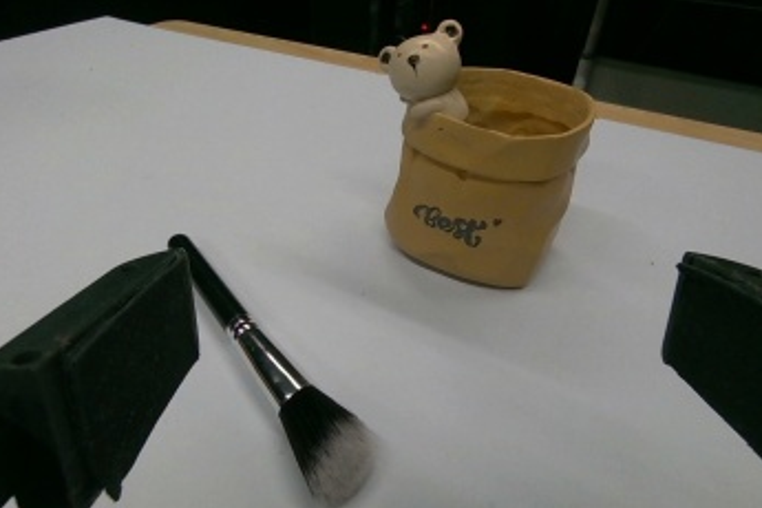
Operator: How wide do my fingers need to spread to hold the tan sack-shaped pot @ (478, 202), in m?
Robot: 0.07 m
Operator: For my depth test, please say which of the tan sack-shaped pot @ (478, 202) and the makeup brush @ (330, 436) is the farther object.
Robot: the tan sack-shaped pot
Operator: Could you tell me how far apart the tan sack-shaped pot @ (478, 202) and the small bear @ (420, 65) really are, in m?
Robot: 0.06 m
